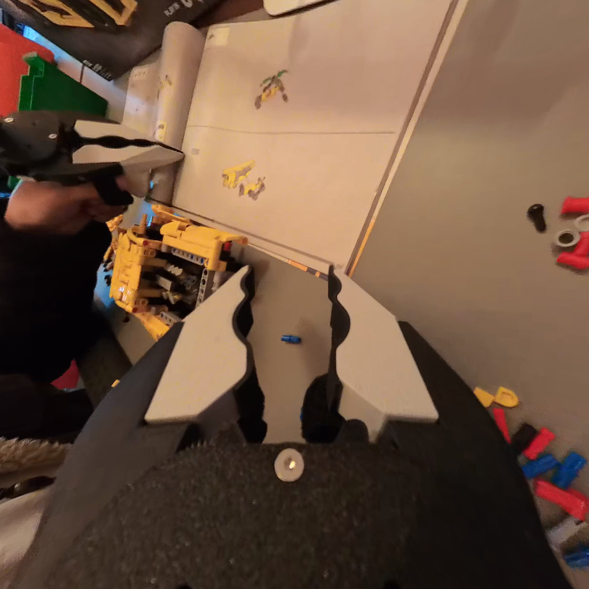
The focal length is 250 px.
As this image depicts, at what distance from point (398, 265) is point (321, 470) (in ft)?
0.430

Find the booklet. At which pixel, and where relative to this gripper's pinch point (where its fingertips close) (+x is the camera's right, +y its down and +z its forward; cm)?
(302,127), offset (0.8, -12.0, 4.8)

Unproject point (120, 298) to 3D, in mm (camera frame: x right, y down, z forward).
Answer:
(-171, 3, 243)

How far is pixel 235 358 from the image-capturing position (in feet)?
0.255

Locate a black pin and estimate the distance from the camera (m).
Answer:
(537, 217), 0.114 m

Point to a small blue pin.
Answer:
[290, 339]

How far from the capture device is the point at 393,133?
158 mm

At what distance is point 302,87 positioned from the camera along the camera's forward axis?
0.202 m

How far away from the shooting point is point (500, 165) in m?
0.126

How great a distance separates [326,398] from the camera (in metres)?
0.176

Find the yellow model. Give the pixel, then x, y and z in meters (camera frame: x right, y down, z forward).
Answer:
[165, 264], at (-0.124, -0.029, 0.238)

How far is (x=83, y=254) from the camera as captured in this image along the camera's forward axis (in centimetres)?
32.5

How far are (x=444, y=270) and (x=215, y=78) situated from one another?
0.293 m

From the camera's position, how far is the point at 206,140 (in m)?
0.267

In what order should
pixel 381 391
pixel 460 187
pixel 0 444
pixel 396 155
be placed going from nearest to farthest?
1. pixel 381 391
2. pixel 460 187
3. pixel 396 155
4. pixel 0 444

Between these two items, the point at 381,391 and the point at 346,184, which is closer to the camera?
the point at 381,391

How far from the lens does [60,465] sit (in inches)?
12.97

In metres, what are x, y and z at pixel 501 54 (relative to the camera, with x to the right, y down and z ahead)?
(0.106, -0.123, 0.127)

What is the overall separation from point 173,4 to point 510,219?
1.410 feet

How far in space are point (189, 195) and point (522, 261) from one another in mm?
300

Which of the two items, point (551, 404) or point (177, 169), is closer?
point (551, 404)
